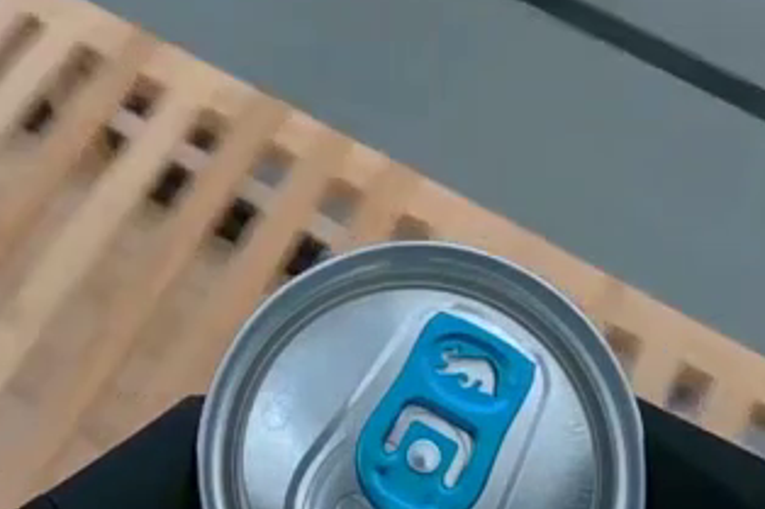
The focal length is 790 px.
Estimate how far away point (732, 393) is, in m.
0.265
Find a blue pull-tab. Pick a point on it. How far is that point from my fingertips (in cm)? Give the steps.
Where the fingertips would meet: at (421, 425), depth ≈ 10.9 cm
Blue pull-tab: at (430, 442), depth ≈ 9.1 cm
Forward = object depth - fingertip depth = 9.1 - 10.9 = -1.8 cm
Right of the fingertips ≈ -0.1 cm
Down from the fingertips ≈ -0.1 cm
Distance = sqrt(forward^2 + right^2 + down^2) = sqrt((-1.8)^2 + (-0.1)^2 + (-0.1)^2) = 1.8 cm
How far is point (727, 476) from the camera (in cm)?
7.8
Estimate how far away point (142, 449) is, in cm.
8.5
